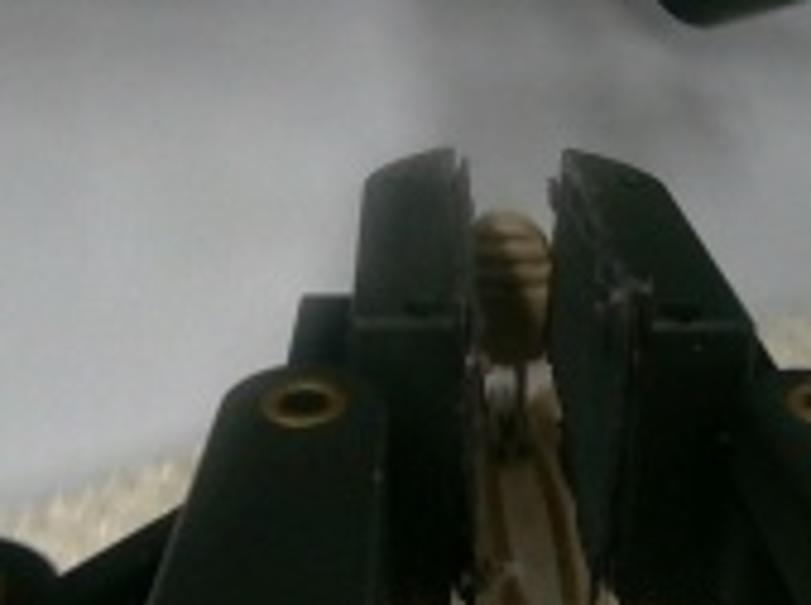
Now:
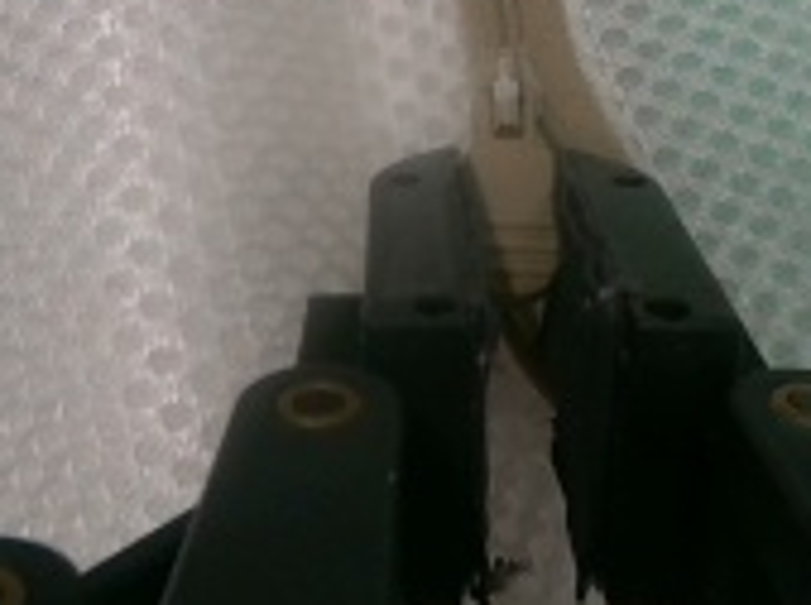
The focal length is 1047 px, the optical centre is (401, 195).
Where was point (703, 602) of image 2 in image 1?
on the gripper
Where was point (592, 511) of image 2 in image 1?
on the gripper
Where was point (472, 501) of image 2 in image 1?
on the gripper
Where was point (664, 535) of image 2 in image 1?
on the gripper
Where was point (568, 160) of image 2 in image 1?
on the gripper
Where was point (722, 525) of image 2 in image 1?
on the gripper
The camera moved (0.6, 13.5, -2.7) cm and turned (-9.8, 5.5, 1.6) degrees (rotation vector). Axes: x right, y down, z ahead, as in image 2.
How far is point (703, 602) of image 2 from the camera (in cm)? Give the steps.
Same point in image 1: it moves with the camera, so can't triangulate
Depth ≈ 7.6 cm
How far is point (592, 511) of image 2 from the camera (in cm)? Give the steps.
Same point in image 1: it moves with the camera, so can't triangulate
Depth ≈ 7.7 cm
